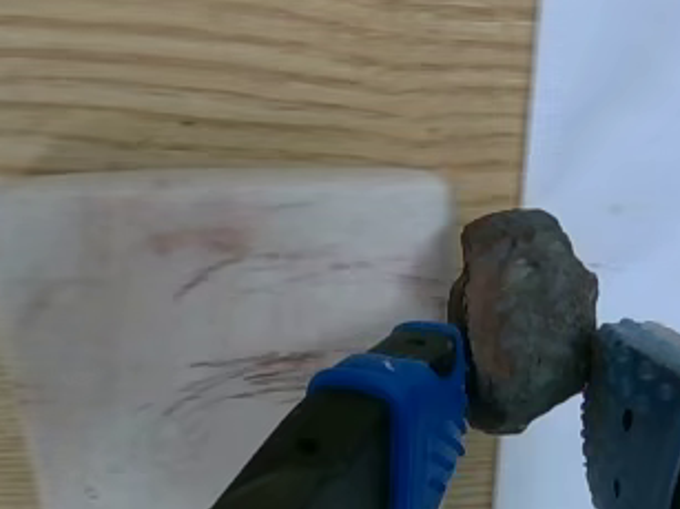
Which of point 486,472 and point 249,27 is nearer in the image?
point 249,27

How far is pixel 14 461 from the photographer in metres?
0.143

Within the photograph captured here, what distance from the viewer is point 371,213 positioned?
0.116 metres

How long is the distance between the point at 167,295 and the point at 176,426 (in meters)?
0.021

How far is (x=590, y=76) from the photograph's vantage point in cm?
12.0

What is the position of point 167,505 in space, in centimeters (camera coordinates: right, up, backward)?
(-2.6, -3.8, -13.1)

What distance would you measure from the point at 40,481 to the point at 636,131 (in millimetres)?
100

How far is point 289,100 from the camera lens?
121mm

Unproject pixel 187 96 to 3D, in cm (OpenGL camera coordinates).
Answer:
(-2.0, 2.1, -12.1)

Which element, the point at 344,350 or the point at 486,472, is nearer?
the point at 344,350

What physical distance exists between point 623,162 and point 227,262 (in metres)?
0.058

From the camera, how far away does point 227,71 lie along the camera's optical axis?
0.394 ft

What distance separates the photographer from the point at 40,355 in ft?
0.399

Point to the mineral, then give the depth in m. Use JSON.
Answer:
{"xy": [526, 317], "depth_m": 0.125}

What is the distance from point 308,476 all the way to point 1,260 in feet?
0.168

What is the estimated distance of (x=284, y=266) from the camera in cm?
11.8

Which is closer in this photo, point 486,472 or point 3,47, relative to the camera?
point 3,47

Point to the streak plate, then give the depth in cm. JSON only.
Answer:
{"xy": [180, 377], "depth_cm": 12.3}

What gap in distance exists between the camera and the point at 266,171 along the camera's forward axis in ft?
0.394
